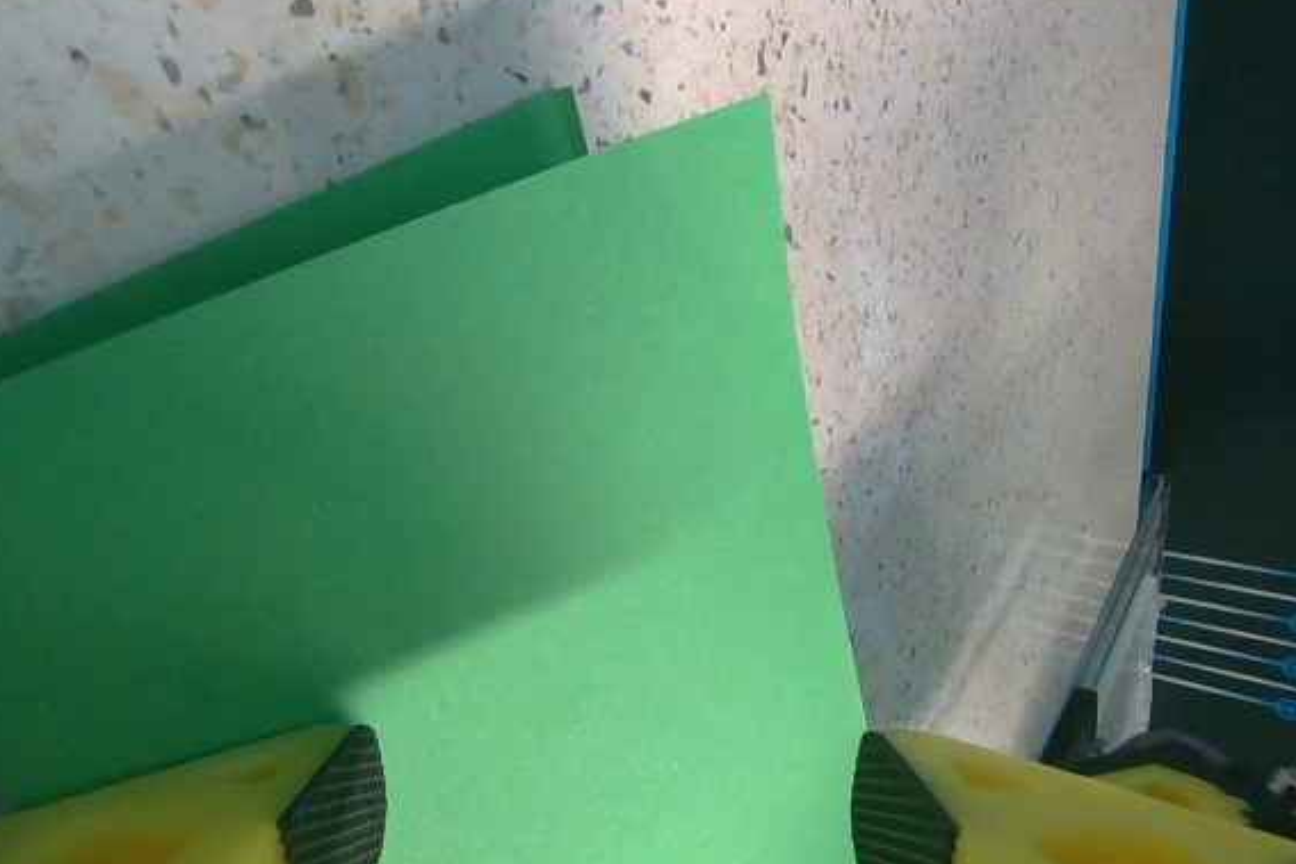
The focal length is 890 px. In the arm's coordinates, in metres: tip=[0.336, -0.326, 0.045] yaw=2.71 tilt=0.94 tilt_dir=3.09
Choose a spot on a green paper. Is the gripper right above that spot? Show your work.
Green paper: pixel (537, 133)
Spot straight below the gripper: (498, 721)
Offset right in the image: about 0.019 m
Offset up in the image: about 0.071 m
Image right, in the arm's axes = (cos(yaw), sin(yaw)) = (cos(2.71), sin(2.71)) = (-0.908, 0.418)
Image up, in the arm's axes = (-sin(yaw), cos(yaw)) = (-0.418, -0.908)
Move = offset right * image right + offset up * image up = 0.019 * (-0.908, 0.418) + 0.071 * (-0.418, -0.908) = (-0.047, -0.057) m
New position = tip + move = (0.336, -0.326) + (-0.047, -0.057) = (0.289, -0.383) m
Distance to move = sqrt((-0.047)^2 + (-0.057)^2) = 0.074 m
Lined up (within 0.02 m)? 0.074 >= 0.02, so no
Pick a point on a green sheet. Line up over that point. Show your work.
Green sheet: pixel (459, 486)
Spot straight below the gripper: (498, 721)
Offset right in the image: about -0.006 m
Offset up in the image: about 0.029 m
Image right, in the arm's axes = (cos(yaw), sin(yaw)) = (cos(2.71), sin(2.71)) = (-0.908, 0.418)
Image up, in the arm's axes = (-sin(yaw), cos(yaw)) = (-0.418, -0.908)
Move = offset right * image right + offset up * image up = -0.006 * (-0.908, 0.418) + 0.029 * (-0.418, -0.908) = (-0.007, -0.029) m
New position = tip + move = (0.336, -0.326) + (-0.007, -0.029) = (0.329, -0.355) m
Distance to move = sqrt((-0.007)^2 + (-0.029)^2) = 0.030 m
Lined up to begin with (within 0.02 m)? 0.030 >= 0.02, so no
